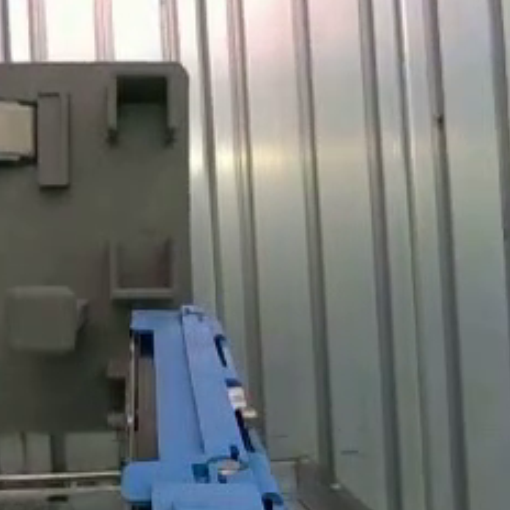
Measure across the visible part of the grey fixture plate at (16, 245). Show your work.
True span ≈ 21.7 cm
Edge pixels: (13, 64), (13, 431)
Apparent span = 431 − 64 = 367 px
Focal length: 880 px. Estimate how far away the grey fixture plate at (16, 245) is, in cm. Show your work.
Depth = focal length × true span / apparent span = 880 × 21.7 / 367 = 52.0 cm
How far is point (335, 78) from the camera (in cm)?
53.1
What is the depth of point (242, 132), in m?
0.531
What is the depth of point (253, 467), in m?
0.171
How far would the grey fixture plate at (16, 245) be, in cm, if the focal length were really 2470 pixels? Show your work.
Depth = focal length × true span / apparent span = 2470 × 21.7 / 367 = 146.0 cm
